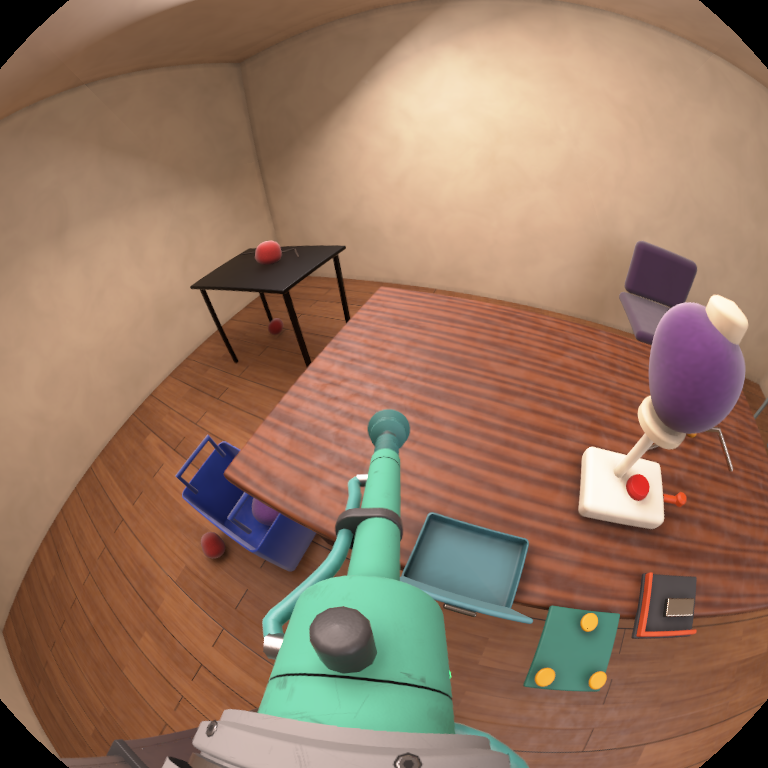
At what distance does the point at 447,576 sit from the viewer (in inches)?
17.60

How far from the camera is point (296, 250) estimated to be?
173.2cm

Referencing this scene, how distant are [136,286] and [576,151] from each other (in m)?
3.35

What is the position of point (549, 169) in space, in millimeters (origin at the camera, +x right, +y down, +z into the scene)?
(1159, -1502, 1491)

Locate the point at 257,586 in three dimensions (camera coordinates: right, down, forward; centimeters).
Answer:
(-55.4, 88.7, 102.1)

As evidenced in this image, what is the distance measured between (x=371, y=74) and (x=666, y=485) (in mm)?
2868

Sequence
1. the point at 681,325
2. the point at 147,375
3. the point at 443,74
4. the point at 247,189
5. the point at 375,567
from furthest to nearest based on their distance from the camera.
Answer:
the point at 247,189
the point at 147,375
the point at 443,74
the point at 681,325
the point at 375,567

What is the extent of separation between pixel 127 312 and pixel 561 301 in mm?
3500

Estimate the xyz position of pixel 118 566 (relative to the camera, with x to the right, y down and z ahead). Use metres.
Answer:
(-1.519, 1.044, 0.995)

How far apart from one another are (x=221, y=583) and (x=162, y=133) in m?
3.07

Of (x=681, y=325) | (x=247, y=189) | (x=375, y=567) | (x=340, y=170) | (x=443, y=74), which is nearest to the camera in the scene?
(x=375, y=567)

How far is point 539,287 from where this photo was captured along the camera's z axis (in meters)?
2.17

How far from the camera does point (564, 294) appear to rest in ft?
6.88

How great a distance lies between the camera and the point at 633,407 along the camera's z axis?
2.119 feet

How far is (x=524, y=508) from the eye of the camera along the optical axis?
1.711 feet

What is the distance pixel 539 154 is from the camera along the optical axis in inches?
56.95

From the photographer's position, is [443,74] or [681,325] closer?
[681,325]

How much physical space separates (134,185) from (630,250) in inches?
148.10

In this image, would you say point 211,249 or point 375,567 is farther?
point 211,249

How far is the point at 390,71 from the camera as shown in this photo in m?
1.34

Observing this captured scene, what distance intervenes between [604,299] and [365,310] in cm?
211.2

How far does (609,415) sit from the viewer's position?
0.64m

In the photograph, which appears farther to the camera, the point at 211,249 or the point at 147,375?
the point at 211,249
